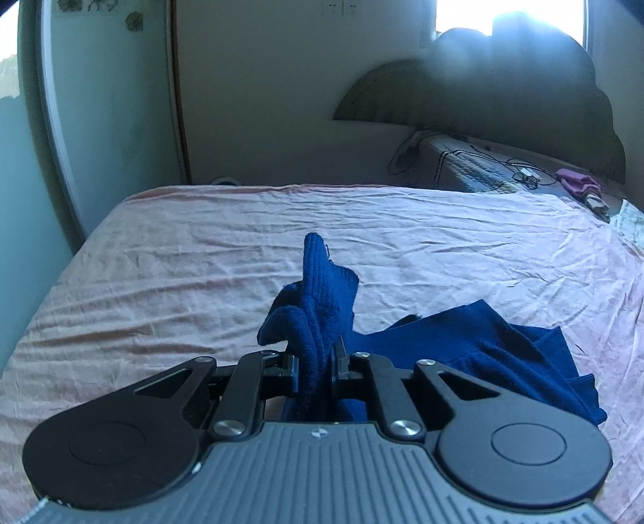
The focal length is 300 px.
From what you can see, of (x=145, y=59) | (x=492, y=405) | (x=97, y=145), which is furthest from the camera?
(x=145, y=59)

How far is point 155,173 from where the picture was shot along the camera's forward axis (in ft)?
3.65

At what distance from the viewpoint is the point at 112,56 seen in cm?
63.9

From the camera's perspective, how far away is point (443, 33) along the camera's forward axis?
3.100ft

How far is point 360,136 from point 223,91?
680mm

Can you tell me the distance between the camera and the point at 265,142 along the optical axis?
1330mm

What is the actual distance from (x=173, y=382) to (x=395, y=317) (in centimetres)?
29.7

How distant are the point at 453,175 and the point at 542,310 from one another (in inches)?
27.45

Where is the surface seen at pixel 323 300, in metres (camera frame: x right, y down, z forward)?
(0.004, 0.014, 0.149)

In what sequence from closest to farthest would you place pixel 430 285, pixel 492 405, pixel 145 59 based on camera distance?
1. pixel 492 405
2. pixel 430 285
3. pixel 145 59

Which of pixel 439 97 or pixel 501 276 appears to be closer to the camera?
pixel 501 276

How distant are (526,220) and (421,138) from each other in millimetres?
792

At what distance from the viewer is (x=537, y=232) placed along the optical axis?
50.6cm

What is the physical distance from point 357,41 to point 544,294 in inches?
48.66

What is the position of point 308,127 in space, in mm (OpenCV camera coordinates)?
(-32, -665, 1283)

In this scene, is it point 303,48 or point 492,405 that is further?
point 303,48

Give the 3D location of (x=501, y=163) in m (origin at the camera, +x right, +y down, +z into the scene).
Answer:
(0.696, -0.401, 0.919)

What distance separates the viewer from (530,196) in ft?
2.08

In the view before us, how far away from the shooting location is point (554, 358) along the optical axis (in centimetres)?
26.7

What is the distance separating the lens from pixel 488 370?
260 mm

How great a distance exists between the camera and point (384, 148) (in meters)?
1.33

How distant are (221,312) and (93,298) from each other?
0.652ft
